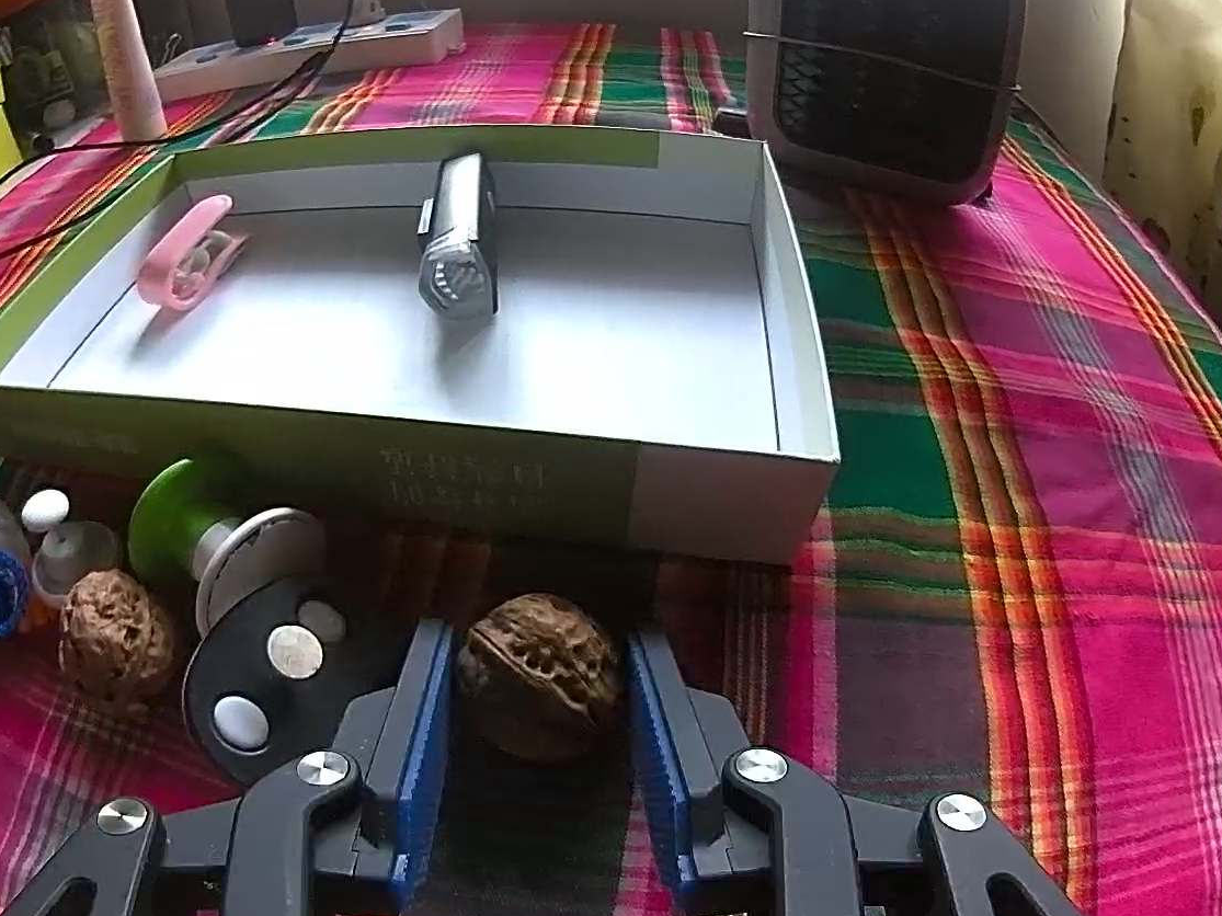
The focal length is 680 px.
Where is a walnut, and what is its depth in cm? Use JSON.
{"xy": [539, 676], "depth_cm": 10.7}
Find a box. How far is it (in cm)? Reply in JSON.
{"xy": [643, 394], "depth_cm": 17.5}
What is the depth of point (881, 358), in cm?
18.3
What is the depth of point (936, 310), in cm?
19.9
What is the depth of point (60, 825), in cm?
10.6
